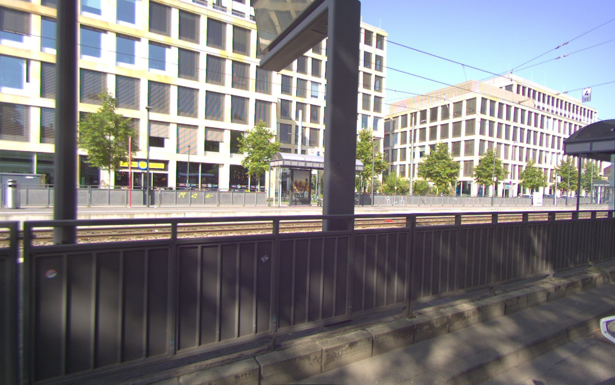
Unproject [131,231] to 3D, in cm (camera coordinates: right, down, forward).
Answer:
(-514, 102, 910)

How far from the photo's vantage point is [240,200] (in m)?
17.6

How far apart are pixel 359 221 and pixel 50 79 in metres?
12.4

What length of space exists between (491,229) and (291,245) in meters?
6.60

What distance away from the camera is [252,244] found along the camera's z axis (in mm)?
5697

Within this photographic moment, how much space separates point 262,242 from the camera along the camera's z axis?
5880 millimetres

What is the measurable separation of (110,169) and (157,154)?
14.0 ft

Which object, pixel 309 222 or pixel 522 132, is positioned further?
pixel 522 132

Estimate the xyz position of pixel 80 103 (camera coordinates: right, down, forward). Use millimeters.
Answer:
(-20501, -7815, 28165)

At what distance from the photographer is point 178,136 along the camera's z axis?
32.7 meters

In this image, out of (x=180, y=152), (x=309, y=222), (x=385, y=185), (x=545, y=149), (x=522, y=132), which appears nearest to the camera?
(x=309, y=222)

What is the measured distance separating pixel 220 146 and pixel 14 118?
17.2 meters

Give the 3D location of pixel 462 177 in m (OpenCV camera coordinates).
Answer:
(29.16, -3.08, 60.37)

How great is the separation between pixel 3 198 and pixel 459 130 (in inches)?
2552

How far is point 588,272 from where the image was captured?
4955 millimetres

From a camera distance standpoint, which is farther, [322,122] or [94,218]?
[322,122]

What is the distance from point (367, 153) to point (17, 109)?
3286 centimetres

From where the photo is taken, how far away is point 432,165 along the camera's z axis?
42.5m

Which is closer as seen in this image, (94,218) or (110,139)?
(94,218)

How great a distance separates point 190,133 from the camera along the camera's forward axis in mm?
33242

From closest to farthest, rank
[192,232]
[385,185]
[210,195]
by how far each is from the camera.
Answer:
[192,232], [210,195], [385,185]

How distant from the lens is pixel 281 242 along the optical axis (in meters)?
6.04

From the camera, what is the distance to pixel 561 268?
4900 millimetres
